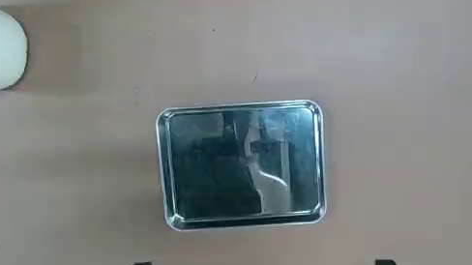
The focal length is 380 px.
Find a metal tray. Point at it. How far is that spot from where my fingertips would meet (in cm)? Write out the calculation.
Where the fingertips would meet: at (268, 263), depth ≈ 15.6 cm
Metal tray: at (243, 164), depth ≈ 61.7 cm
Ahead = object depth - fingertip depth = 61.7 - 15.6 = 46.1 cm
Right of the fingertips ≈ -6.6 cm
Down from the fingertips ≈ -0.1 cm
Total distance = √(ahead² + right² + down²) = √(46.1² + (-6.6)² + (-0.1)²) = 46.6 cm
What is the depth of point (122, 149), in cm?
61.6
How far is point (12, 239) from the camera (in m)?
0.629
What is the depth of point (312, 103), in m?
0.604
